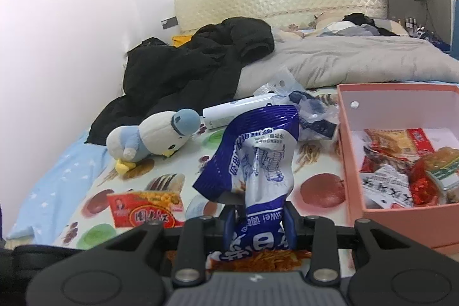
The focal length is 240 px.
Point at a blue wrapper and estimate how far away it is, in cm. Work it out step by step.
Position in the image: (250, 163)
Opposite edges: (199, 177), (293, 186)
Apparent size = √((293 − 199)² + (186 − 177)²) = 94 px
Actual size ≈ 5.5 cm
Distance from the camera = focal length × actual size / apparent size = 240 × 5.5 / 94 = 14.0 cm
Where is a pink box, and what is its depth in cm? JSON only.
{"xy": [451, 118], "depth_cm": 41.6}
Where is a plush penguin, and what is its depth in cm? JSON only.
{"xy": [162, 133], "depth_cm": 51.3}
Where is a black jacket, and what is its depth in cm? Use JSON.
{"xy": [197, 75], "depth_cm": 72.5}
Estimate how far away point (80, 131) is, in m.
1.214
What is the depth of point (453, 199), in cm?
24.1
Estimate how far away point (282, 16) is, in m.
1.676
